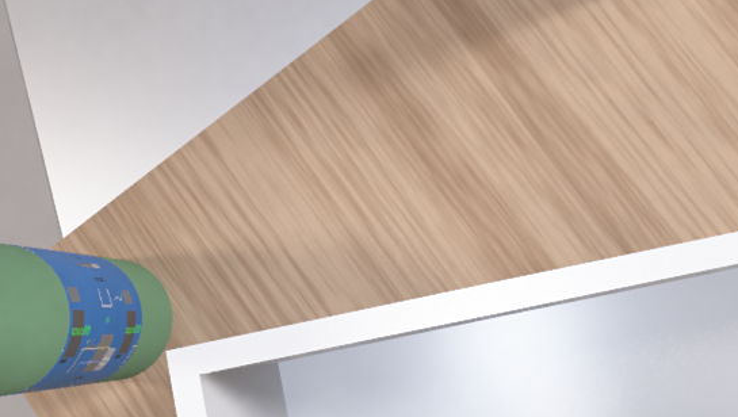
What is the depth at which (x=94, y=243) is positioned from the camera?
0.57 metres

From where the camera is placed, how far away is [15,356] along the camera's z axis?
41.5 cm

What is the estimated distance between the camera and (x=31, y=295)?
0.42m

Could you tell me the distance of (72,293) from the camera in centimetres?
45.2

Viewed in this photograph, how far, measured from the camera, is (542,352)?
522mm

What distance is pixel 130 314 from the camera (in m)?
0.51

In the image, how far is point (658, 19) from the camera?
0.53m

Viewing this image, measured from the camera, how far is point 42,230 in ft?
4.46
